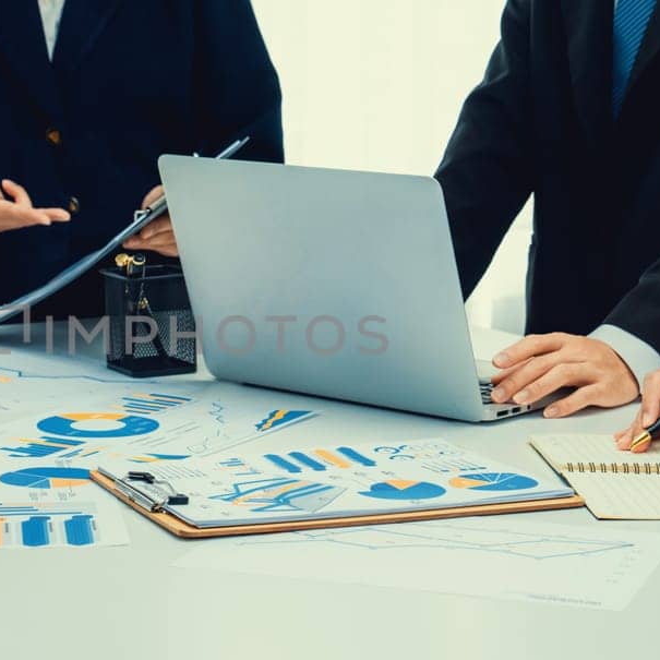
Range to the open silver laptop at 330,285? [feet]
Answer:
It's about 5.5 feet away.
